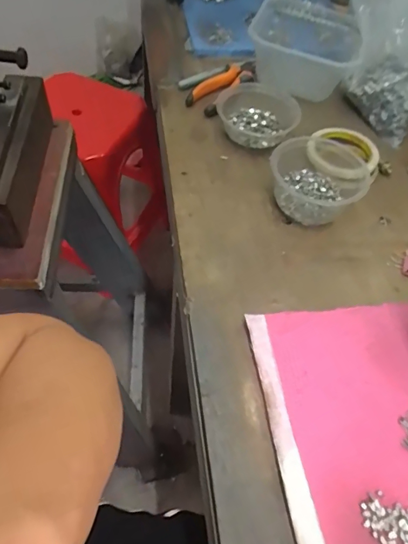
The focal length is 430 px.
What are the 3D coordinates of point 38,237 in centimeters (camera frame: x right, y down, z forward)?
(-20.3, -4.3, 52.2)

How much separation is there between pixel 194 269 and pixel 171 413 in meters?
0.700

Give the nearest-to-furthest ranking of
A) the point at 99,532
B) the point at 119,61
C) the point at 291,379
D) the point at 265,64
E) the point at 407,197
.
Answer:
1. the point at 291,379
2. the point at 99,532
3. the point at 407,197
4. the point at 265,64
5. the point at 119,61

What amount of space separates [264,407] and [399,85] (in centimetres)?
50.1

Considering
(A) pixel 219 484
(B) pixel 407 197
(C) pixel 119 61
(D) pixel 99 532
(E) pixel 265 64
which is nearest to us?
(A) pixel 219 484

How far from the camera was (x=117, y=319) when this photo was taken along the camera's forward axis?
1.160 meters

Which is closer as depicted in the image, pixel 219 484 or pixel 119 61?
pixel 219 484

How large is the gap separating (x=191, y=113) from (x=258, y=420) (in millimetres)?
449

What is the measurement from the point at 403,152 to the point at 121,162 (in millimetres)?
623

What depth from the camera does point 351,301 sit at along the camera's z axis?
18.04 inches

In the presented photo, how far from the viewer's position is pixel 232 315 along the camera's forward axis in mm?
451

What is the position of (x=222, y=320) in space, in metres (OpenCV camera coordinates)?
(0.019, 0.050, 0.445)

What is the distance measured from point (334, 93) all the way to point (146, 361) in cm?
79.1

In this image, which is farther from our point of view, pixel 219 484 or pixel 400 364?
pixel 400 364

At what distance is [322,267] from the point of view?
485 mm

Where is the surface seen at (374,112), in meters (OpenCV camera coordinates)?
(0.252, -0.236, 0.629)

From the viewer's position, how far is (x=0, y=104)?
1.556ft

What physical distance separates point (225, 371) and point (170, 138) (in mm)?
356

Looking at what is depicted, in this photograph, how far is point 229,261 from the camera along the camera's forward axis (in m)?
0.491

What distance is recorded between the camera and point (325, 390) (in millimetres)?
400

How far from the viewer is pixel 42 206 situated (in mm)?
545

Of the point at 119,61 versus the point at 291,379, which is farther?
the point at 119,61

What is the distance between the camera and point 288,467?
14.13 inches
